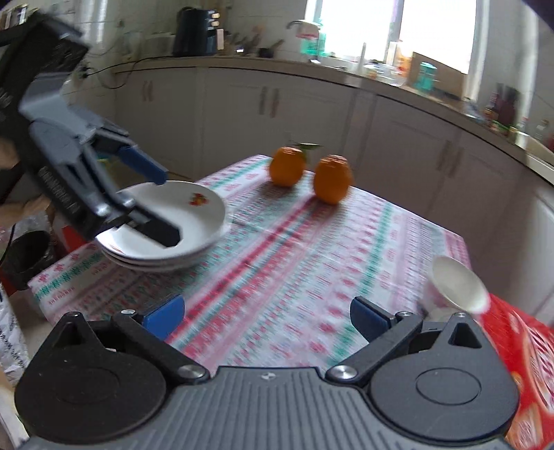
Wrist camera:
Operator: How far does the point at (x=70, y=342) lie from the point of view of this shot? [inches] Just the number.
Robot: 2.5
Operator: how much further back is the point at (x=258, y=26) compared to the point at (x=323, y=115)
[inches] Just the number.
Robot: 9.1
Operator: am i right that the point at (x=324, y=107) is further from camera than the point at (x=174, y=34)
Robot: No
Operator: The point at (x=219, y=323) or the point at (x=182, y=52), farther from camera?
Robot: point at (x=182, y=52)
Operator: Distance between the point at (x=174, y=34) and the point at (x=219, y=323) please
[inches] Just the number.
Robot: 67.1
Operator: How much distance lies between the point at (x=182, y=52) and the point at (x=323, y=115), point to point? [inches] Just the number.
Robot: 34.0
